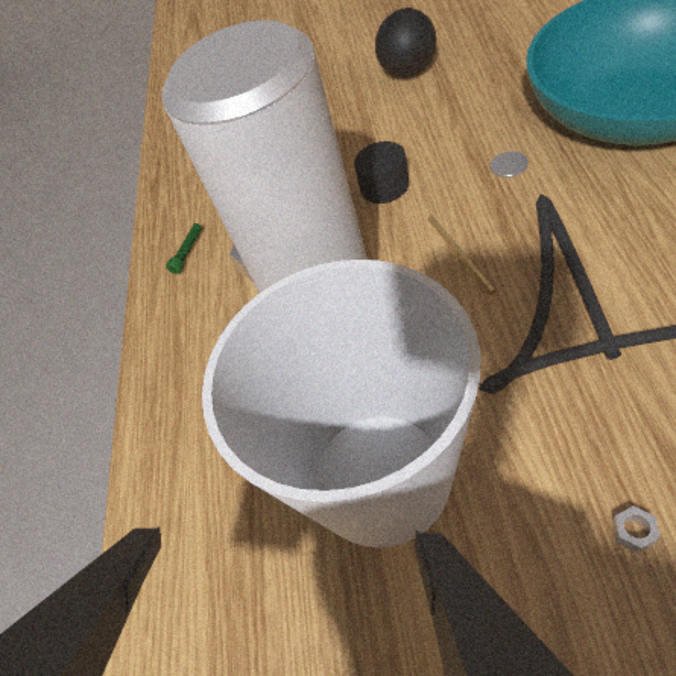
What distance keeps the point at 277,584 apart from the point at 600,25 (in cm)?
35.3

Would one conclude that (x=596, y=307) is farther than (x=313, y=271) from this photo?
Yes

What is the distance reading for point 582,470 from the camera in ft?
0.730

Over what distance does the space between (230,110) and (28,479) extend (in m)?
1.523

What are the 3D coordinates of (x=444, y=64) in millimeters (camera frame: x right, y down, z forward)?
(71, -183, 400)

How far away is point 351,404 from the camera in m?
0.243

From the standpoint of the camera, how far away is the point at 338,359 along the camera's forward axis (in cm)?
22.3

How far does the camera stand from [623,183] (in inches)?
11.95

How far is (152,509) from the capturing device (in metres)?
0.252

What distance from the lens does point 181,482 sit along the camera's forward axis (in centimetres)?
25.7

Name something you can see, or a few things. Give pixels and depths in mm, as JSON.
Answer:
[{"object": "coin", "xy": [509, 164], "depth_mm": 327}, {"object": "can", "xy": [265, 148], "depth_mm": 188}, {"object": "cap", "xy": [382, 172], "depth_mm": 319}, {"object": "bolt", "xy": [183, 251], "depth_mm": 339}, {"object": "cup", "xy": [348, 397], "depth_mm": 239}, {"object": "nut", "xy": [640, 518], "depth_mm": 204}]

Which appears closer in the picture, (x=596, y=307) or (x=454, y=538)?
(x=454, y=538)

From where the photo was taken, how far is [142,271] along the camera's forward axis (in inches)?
13.68

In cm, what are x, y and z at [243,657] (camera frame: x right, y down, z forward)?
(-3.5, 12.0, 20.8)

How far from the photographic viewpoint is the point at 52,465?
1434 millimetres

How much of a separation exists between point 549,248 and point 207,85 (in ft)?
0.578

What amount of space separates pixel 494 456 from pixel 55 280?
1.921 meters

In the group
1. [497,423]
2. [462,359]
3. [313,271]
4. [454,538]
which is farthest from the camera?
[497,423]
